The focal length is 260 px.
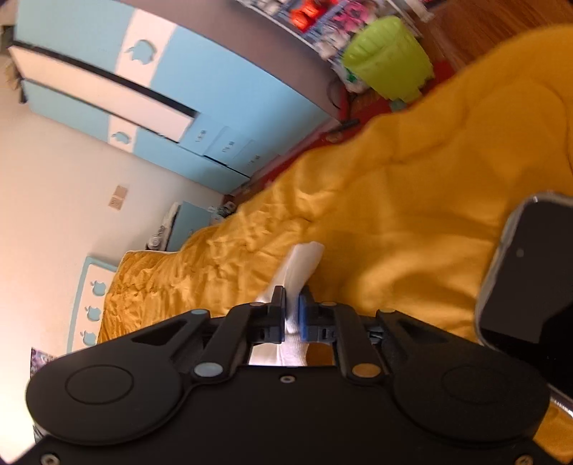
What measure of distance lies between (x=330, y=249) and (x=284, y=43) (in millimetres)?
1269

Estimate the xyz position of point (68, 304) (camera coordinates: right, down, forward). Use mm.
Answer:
(-1327, 449, 1157)

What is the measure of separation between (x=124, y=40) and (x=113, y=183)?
1015 mm

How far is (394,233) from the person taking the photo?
0.154m

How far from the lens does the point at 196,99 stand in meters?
1.106

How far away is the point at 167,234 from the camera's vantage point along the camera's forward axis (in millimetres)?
1316

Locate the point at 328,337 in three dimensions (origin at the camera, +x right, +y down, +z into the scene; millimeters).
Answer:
(15, 40, 93)

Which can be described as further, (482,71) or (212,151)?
(212,151)

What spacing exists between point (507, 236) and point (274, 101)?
119.9cm

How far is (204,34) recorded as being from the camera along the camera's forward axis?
0.797 metres

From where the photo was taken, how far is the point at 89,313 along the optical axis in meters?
1.206

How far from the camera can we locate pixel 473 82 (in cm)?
13.8

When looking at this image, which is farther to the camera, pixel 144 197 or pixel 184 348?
pixel 144 197

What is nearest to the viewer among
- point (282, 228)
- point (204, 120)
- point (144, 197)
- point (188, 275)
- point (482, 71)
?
point (482, 71)

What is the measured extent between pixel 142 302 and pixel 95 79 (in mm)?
1126

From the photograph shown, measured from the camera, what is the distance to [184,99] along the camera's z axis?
43.61 inches

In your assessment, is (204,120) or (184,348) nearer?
(184,348)

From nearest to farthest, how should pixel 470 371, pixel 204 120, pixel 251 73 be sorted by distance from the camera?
pixel 470 371, pixel 251 73, pixel 204 120

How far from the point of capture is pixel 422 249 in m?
0.132

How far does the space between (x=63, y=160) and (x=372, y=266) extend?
2.021 metres

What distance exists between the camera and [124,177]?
155.0cm

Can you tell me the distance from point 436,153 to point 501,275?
0.099 metres

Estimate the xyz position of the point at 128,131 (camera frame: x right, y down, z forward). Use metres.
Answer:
(-0.971, -0.604, 1.341)
